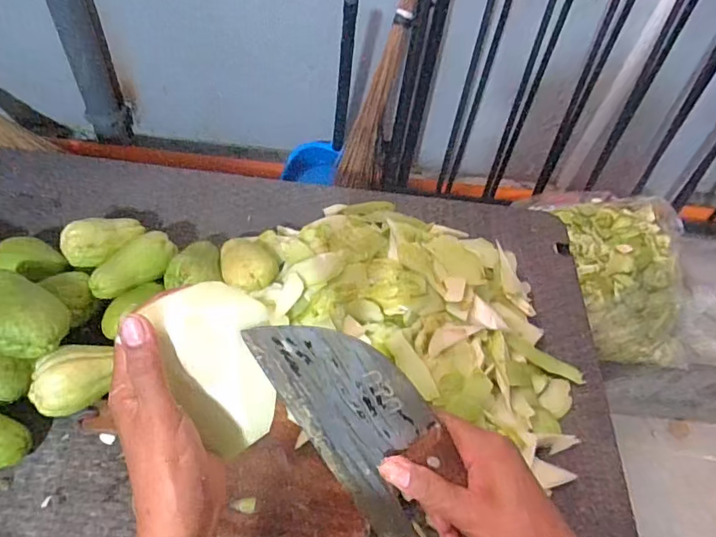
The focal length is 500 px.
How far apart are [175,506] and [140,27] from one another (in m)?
1.405

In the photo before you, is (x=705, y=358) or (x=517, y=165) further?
(x=517, y=165)

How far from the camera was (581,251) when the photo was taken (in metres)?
1.247

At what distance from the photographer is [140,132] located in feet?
4.929

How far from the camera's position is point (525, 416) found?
2.354ft

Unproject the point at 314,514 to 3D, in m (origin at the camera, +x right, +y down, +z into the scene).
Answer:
(-0.053, 0.302, 0.597)

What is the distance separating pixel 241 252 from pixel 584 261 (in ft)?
2.804

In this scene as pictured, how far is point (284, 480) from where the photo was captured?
2.005ft

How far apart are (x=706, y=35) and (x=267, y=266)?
109.1 cm

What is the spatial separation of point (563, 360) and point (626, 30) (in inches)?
35.40

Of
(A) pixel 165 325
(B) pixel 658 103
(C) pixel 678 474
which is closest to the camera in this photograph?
(A) pixel 165 325

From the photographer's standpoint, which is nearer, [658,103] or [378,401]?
[378,401]

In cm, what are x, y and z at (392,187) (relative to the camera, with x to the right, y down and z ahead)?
(8.9, -21.2, 134.4)

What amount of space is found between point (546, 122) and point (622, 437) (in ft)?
3.020

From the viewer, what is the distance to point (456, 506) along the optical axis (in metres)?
0.283

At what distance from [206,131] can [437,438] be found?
144.8cm

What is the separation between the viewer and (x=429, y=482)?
0.289 meters

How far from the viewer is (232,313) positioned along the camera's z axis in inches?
11.64

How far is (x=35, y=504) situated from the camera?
58.4 cm

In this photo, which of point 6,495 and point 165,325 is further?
point 6,495

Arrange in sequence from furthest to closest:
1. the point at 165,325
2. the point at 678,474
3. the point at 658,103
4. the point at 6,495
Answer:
the point at 678,474 → the point at 658,103 → the point at 6,495 → the point at 165,325

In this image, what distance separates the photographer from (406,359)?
27.49 inches

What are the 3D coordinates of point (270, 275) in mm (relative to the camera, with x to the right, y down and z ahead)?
(-135, 11, 759)
